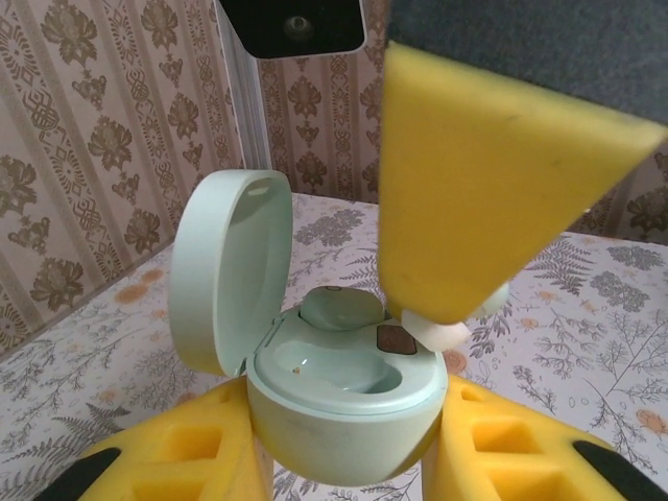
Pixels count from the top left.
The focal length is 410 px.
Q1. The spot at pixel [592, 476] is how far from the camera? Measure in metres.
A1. Its depth is about 0.062 metres.

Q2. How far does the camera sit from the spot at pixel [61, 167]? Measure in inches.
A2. Roughly 19.5 inches.

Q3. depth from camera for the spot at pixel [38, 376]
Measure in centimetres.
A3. It's roughly 41.4 centimetres from the lens.

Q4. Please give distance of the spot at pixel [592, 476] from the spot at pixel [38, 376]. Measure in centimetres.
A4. Approximately 50.3 centimetres.

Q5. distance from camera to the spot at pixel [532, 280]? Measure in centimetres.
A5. The depth is 49.9 centimetres.

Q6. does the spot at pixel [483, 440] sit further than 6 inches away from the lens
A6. No

